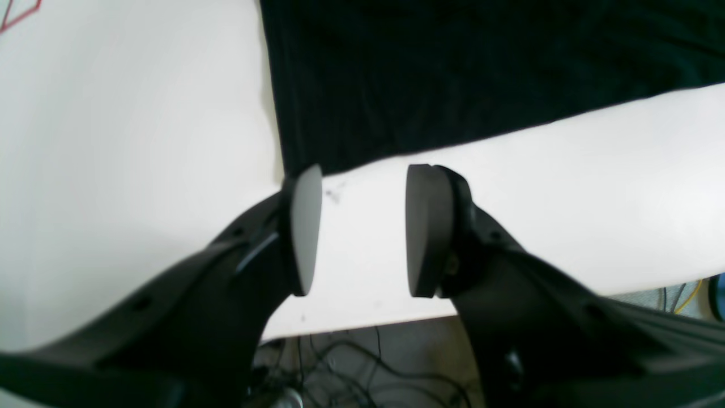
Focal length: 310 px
<question>At what distance from the camera does pixel 309,66 appear?</question>
<answer>0.238 metres</answer>
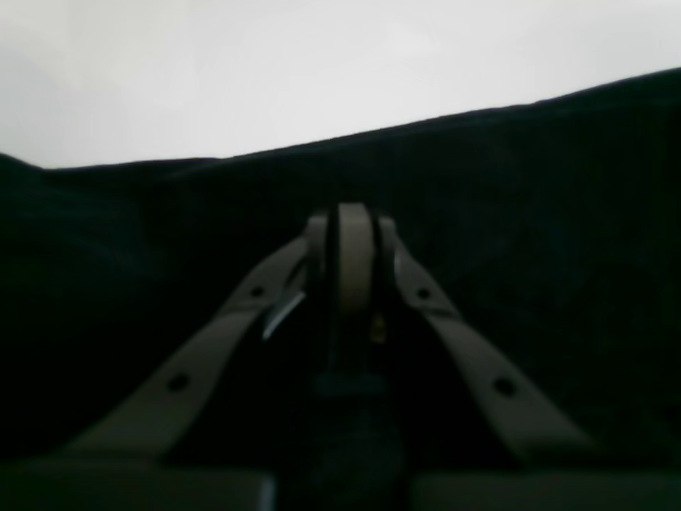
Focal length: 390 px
<question>At what distance from the camera does pixel 505,224 appear?</question>
<answer>0.141 metres</answer>
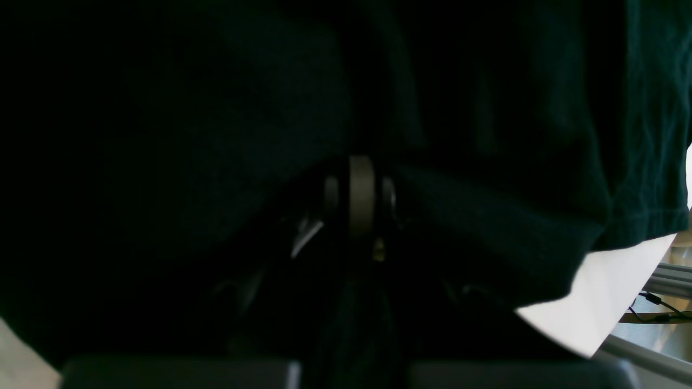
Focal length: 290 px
<question>At what distance from the camera does pixel 600,303 appear?</question>
<answer>0.179 metres</answer>
